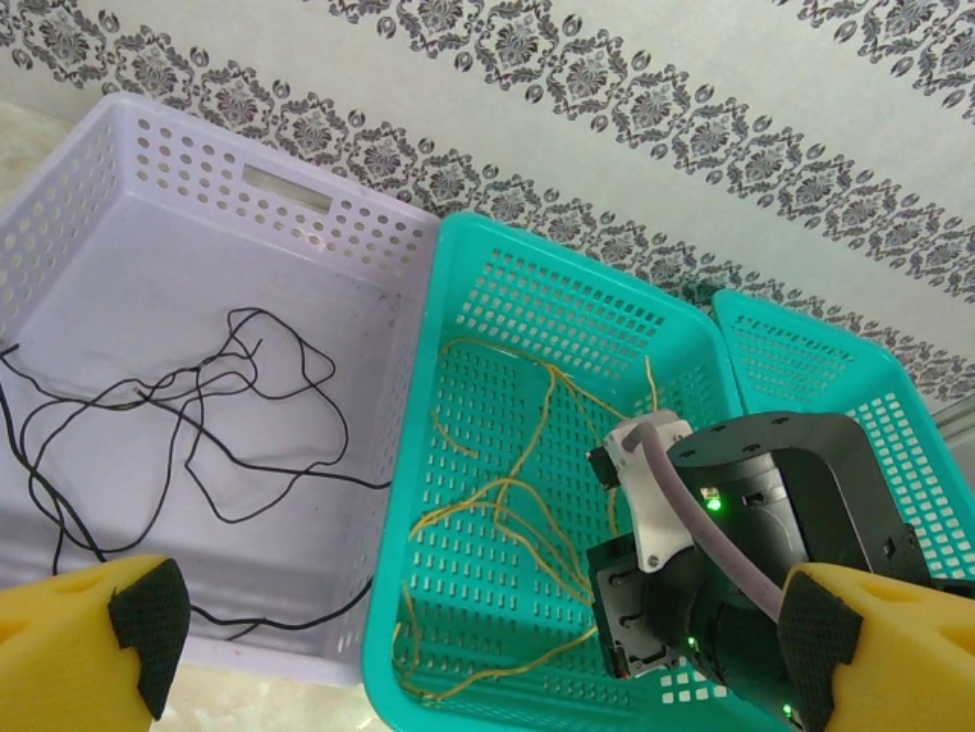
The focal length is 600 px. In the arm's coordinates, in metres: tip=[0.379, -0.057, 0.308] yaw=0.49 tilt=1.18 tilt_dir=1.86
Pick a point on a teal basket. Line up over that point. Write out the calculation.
Teal basket: at (506, 288)
Going straight down, the gripper lands: below the image
Gap right in the image ≈ 0.128 m
Gap up in the image ≈ 0.332 m
Image right, in the arm's axes = (cos(yaw), sin(yaw)) = (cos(0.49), sin(0.49)) = (0.882, 0.471)
Image up, in the arm's axes = (-sin(yaw), cos(yaw)) = (-0.471, 0.882)
Move = gap right · image right + gap up · image up = 0.128 · (0.882, 0.471) + 0.332 · (-0.471, 0.882) = (-0.043, 0.353) m
Goal = tip + move = (0.379, -0.057) + (-0.043, 0.353) = (0.336, 0.296) m
Distance to move = √((-0.043)² + 0.353²) = 0.356 m
Lined up before moving (within 0.02 m)? 0.356 ≥ 0.02, so no
